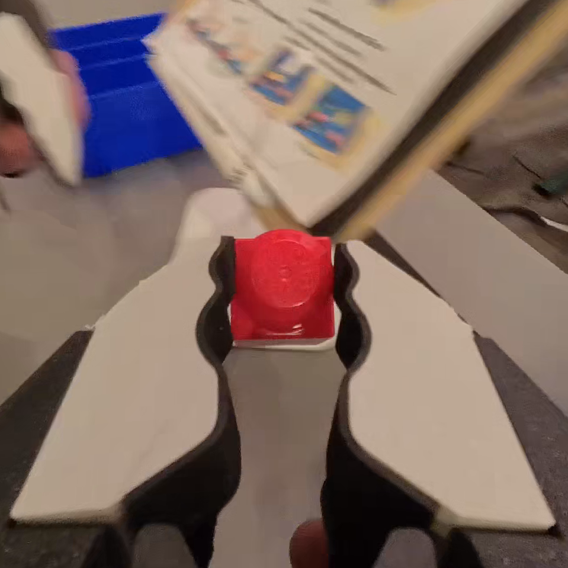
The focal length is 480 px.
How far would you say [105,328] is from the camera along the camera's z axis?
3.64 inches

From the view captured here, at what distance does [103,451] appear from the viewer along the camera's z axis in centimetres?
6.9

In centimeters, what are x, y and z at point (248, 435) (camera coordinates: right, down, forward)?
(-2.7, 11.6, 36.3)

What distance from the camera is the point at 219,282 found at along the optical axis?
108mm

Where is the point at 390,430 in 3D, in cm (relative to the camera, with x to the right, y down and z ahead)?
(1.6, 2.3, 7.4)

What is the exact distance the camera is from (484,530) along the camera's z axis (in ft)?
0.201

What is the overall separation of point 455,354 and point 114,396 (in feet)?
0.199

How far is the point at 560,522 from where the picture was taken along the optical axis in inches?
2.44

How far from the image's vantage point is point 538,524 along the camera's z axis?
62mm

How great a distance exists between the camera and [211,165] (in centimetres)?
61.1

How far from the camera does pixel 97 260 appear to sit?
1.596 feet

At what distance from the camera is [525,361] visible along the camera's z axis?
1.367 ft

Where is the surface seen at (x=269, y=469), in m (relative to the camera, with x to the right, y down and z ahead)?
(-0.011, 0.136, 0.345)

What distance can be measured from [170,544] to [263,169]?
251 mm
